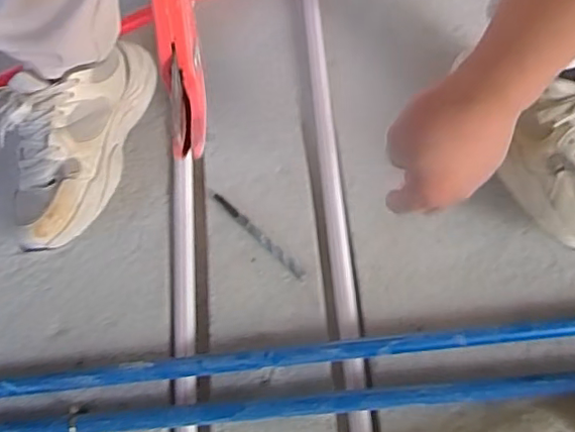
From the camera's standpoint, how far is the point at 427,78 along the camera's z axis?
746mm

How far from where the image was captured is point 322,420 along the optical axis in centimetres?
57.3

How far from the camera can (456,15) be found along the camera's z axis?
2.601 ft

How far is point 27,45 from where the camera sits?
1.807 ft

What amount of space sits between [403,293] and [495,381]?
0.406 feet

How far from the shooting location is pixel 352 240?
0.655m

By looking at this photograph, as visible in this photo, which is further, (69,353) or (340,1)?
(340,1)

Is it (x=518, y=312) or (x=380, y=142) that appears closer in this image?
(x=518, y=312)

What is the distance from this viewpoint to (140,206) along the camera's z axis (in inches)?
26.99

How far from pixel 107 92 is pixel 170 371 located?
0.315m

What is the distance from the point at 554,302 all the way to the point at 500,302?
0.056m

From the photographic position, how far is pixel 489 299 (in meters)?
0.614

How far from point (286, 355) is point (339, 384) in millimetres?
66

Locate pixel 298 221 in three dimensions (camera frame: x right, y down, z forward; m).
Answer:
(0.012, 0.006, 0.666)

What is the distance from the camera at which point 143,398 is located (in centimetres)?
59.2

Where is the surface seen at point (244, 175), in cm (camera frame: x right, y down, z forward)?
(-5.1, -4.8, 69.6)

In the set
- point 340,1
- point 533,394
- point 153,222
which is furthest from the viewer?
point 340,1

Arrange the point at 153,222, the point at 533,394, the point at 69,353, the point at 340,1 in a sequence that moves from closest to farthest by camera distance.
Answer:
1. the point at 533,394
2. the point at 69,353
3. the point at 153,222
4. the point at 340,1

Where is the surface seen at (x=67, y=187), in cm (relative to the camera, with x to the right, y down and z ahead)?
(-22.4, -2.9, 59.7)

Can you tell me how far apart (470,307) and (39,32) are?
502mm

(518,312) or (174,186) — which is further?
(174,186)

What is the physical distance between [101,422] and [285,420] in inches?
6.98

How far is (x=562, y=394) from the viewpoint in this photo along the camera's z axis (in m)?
0.565
